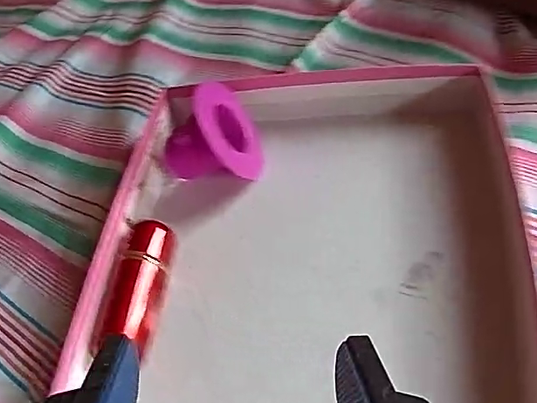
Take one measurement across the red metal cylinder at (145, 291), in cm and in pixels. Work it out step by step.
Actual size ≈ 2.5 cm
Edges: (112, 280), (165, 298)
Size in pixels = √((165 − 112)² + (298 − 280)²) = 56 px
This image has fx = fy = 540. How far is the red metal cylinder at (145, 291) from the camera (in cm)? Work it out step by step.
Depth = focal length × actual size ÷ size in pixels = 540 × 2.5 ÷ 56 = 24.1 cm
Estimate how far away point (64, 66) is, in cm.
42.0
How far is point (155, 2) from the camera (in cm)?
45.7
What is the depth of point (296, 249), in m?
0.253
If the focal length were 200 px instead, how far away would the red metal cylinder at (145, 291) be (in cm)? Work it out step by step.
Depth = focal length × actual size ÷ size in pixels = 200 × 2.5 ÷ 56 = 8.9 cm
